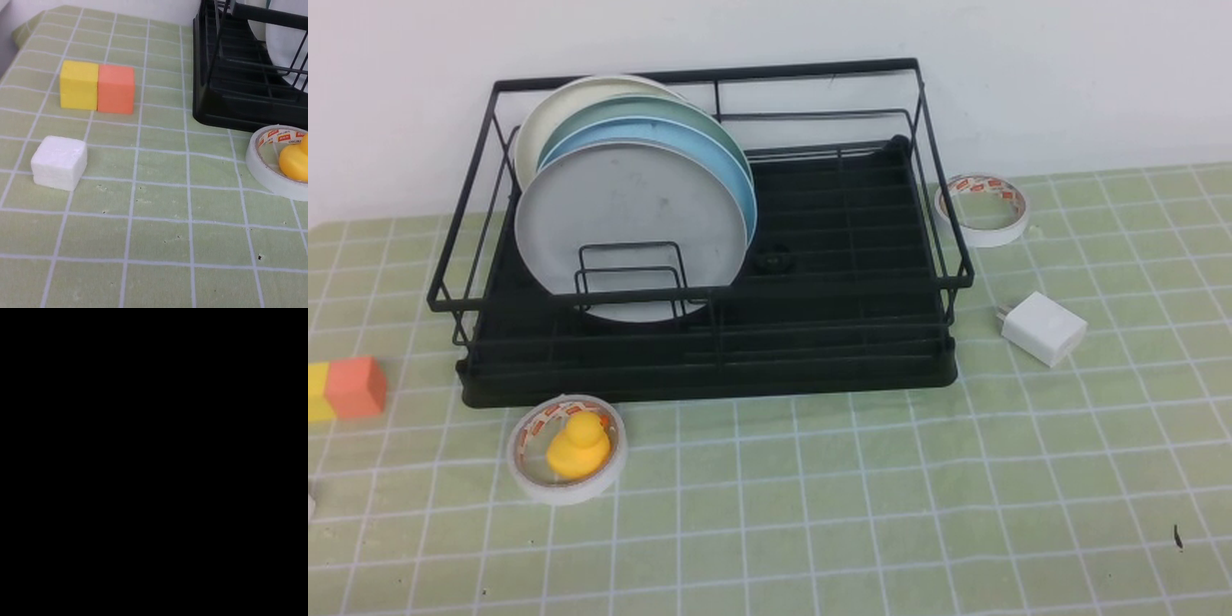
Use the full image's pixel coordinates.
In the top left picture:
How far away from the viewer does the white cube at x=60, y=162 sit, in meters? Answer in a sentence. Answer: The camera is separated from the white cube at x=60, y=162 by 0.321 m.
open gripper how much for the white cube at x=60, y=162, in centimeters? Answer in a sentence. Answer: The white cube at x=60, y=162 measures 4.5 cm across.
